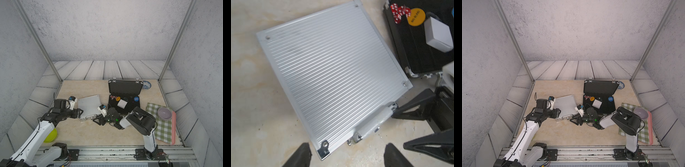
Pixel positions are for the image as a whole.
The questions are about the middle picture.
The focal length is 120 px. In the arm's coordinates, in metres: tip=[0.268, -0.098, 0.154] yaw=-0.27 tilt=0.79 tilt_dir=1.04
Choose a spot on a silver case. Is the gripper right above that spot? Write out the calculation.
Silver case: at (331, 71)
Going straight down, the gripper lands at: (330, 134)
Error right in the image ≈ 0.001 m
Error up in the image ≈ 0.091 m
Image right, in the arm's axes = (cos(yaw), sin(yaw)) = (cos(-0.27), sin(-0.27)) = (0.964, -0.267)
Image up, in the arm's axes = (-sin(yaw), cos(yaw)) = (0.267, 0.964)
Move = error right × image right + error up × image up = 0.001 × (0.964, -0.267) + 0.091 × (0.267, 0.964) = (0.025, 0.087) m
Goal = tip + move = (0.268, -0.098) + (0.025, 0.087) = (0.293, -0.011) m
Length of the move = √(0.025² + 0.087²) = 0.091 m
Lined up (within 0.02 m)? 0.091 ≥ 0.02, so no
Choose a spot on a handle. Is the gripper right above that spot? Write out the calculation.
Handle: at (373, 123)
Going straight down, the gripper lands at: (330, 134)
Error right in the image ≈ 0.066 m
Error up in the image ≈ 0.014 m
Image right, in the arm's axes = (cos(yaw), sin(yaw)) = (cos(-0.27), sin(-0.27)) = (0.964, -0.267)
Image up, in the arm's axes = (-sin(yaw), cos(yaw)) = (0.267, 0.964)
Move = error right × image right + error up × image up = 0.066 × (0.964, -0.267) + 0.014 × (0.267, 0.964) = (0.067, -0.004) m
Goal = tip + move = (0.268, -0.098) + (0.067, -0.004) = (0.335, -0.102) m
Length of the move = √(0.067² + (-0.004)²) = 0.067 m
Lined up (within 0.02 m)? 0.067 ≥ 0.02, so no
